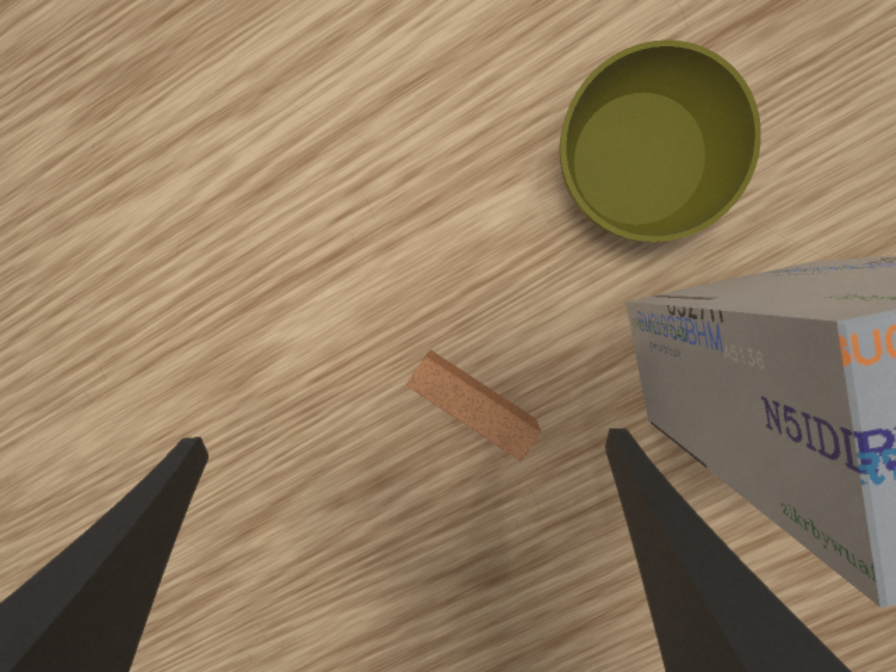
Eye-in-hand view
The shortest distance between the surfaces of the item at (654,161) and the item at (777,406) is 2.1 centimetres.
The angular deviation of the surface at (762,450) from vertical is 0 degrees.
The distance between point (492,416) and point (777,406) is 10.5 centimetres.
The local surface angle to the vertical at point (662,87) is 30 degrees.
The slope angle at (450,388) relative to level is 0 degrees.
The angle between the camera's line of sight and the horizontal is 83 degrees.
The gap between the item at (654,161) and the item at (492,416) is 8.0 centimetres.
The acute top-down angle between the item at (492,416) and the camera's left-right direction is 33 degrees.
